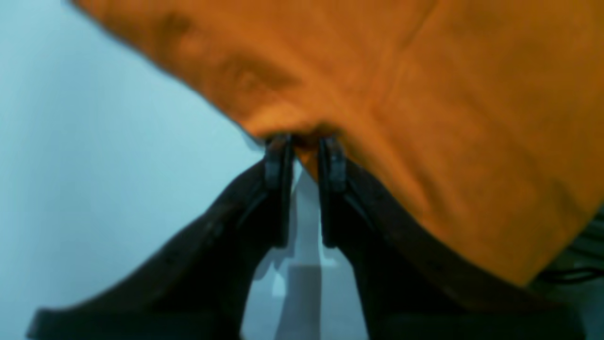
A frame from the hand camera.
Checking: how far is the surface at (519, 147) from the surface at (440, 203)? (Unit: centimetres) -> 5.1 cm
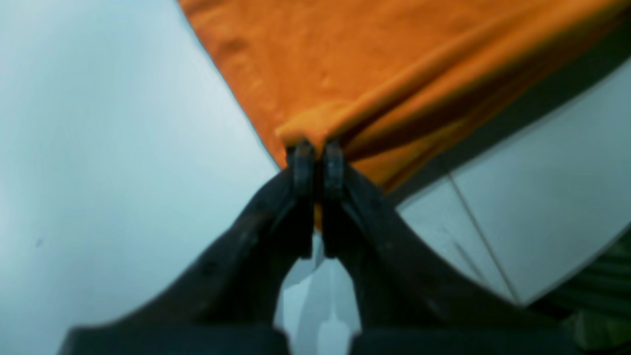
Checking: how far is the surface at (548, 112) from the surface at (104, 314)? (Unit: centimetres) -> 33.0 cm
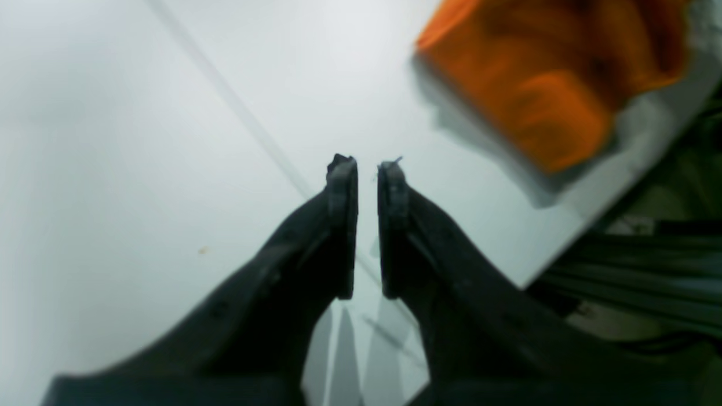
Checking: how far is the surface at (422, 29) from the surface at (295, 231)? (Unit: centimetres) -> 16.9 cm
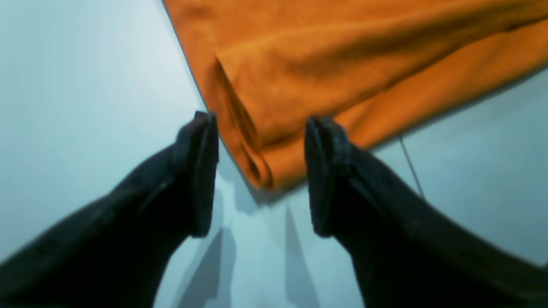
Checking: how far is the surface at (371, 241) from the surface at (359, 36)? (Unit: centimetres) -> 14.5 cm
